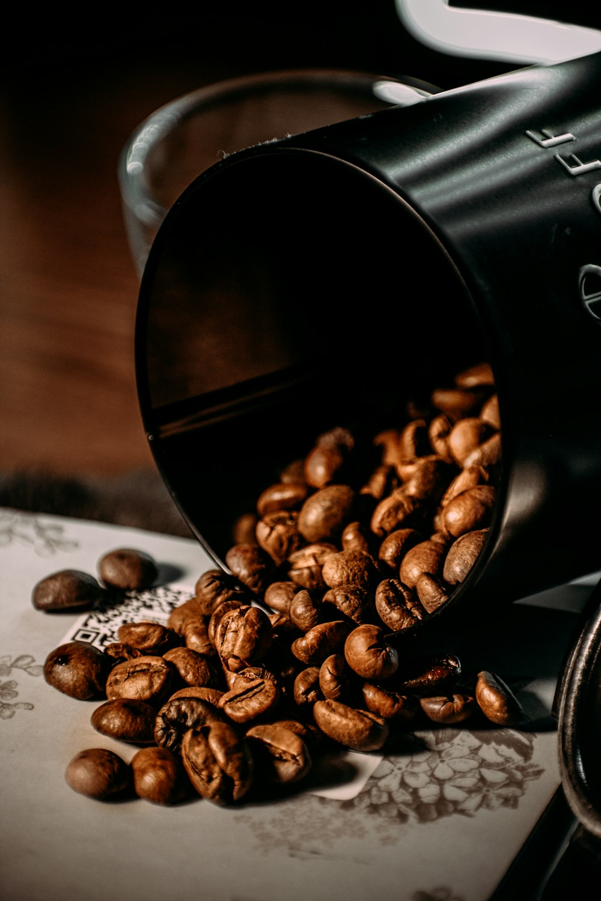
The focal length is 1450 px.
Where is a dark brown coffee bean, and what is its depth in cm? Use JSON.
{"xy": [218, 762], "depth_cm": 19.4}
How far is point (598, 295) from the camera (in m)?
0.20
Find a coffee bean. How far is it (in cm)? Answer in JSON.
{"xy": [66, 591], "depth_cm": 23.3}
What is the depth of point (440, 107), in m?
0.21
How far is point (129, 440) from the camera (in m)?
0.30
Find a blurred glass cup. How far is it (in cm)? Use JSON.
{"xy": [237, 129], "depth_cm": 31.0}
